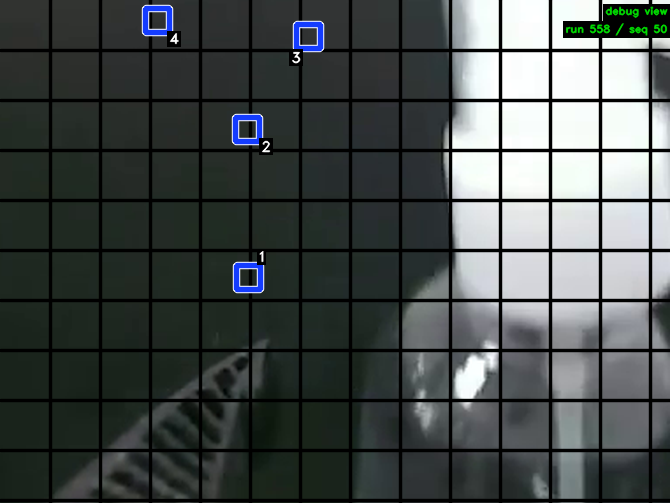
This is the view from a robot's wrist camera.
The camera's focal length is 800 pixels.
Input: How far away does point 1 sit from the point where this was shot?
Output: It's about 0.231 meters away.
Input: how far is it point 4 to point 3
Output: ~0.061 meters
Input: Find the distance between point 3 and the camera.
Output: Looks like 0.322 meters.
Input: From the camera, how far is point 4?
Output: I'd estimate 0.325 meters.
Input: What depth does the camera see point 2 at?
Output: The camera is 0.278 meters from point 2.
